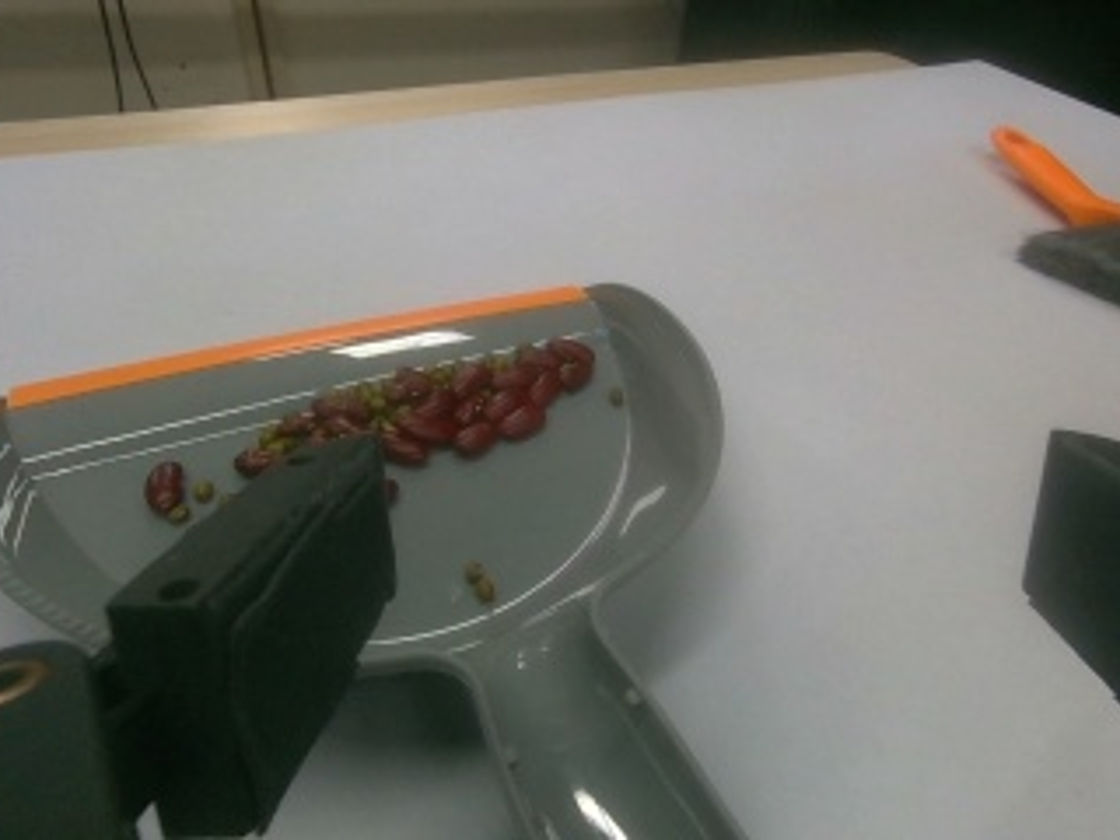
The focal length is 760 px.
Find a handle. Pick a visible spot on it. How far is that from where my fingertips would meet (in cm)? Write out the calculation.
Where the fingertips would meet: at (703, 463), depth ≈ 11.2 cm
Handle: at (635, 778), depth ≈ 14.9 cm
Forward = object depth − fingertip depth = 14.9 − 11.2 = 3.7 cm
Right of the fingertips ≈ -1.0 cm
Down from the fingertips ≈ 6.4 cm
Straight-line distance = √(forward² + right² + down²) = √(3.7² + (-1.0)² + 6.4²) = 7.5 cm
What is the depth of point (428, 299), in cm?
27.0
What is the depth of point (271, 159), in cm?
33.9
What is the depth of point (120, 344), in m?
0.232
